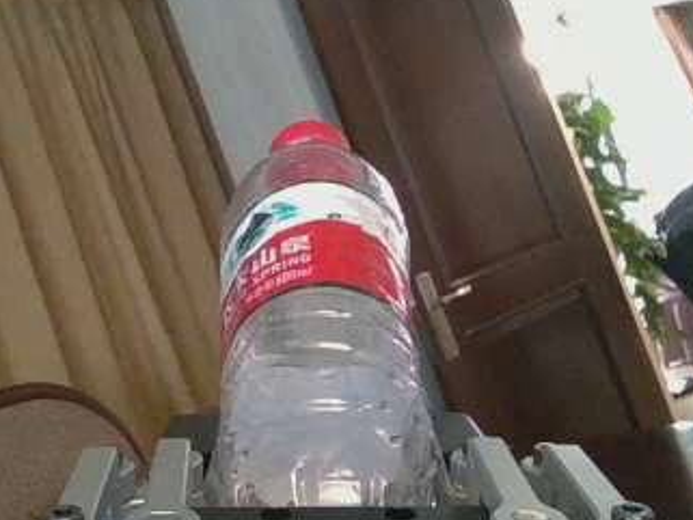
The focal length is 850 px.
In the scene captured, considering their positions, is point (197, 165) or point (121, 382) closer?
point (121, 382)

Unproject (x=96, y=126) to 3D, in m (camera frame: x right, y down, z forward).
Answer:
(-0.840, -0.449, 2.782)

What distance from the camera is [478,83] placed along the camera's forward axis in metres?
2.552

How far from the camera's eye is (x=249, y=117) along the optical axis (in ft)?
8.192

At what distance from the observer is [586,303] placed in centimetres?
259.9

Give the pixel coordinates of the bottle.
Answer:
(316, 335)

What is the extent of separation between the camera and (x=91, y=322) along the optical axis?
255.1cm

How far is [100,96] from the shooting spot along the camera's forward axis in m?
2.826

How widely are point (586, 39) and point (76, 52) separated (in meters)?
1.695

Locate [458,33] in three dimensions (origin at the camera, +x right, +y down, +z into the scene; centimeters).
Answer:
(33.2, -68.0, 256.1)

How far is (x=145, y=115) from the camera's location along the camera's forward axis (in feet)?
9.626

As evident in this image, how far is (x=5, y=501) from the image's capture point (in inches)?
63.59

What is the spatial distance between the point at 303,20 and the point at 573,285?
3.630 feet

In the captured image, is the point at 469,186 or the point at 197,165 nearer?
the point at 469,186

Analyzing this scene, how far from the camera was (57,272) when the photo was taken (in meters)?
2.517

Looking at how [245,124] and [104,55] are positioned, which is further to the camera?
[104,55]

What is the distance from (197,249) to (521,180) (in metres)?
1.115

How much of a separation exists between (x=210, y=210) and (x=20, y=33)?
861 mm
